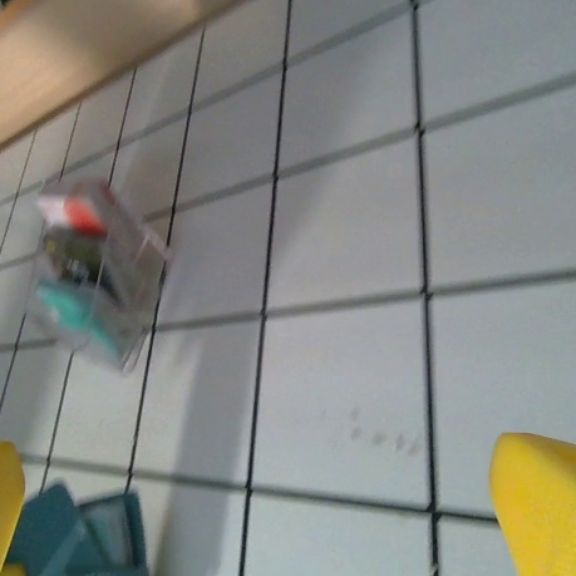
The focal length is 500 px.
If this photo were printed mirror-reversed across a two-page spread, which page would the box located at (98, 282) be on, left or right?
Right.

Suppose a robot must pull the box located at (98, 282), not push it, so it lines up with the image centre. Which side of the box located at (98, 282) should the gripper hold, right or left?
Right.

